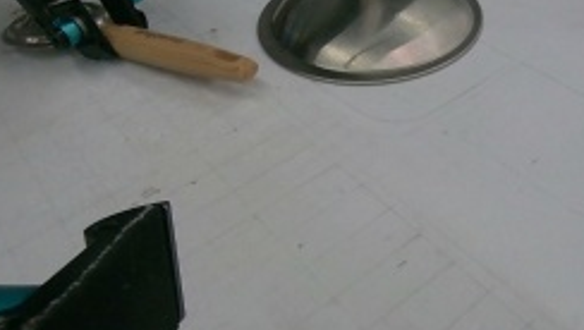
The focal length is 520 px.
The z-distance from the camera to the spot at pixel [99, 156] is 11.3 inches.
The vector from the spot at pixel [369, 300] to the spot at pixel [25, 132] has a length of 8.7 inches.
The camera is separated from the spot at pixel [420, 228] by 8.7 inches.
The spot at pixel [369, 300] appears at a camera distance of 7.9 inches.
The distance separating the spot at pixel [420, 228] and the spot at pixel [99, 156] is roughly 6.7 inches.
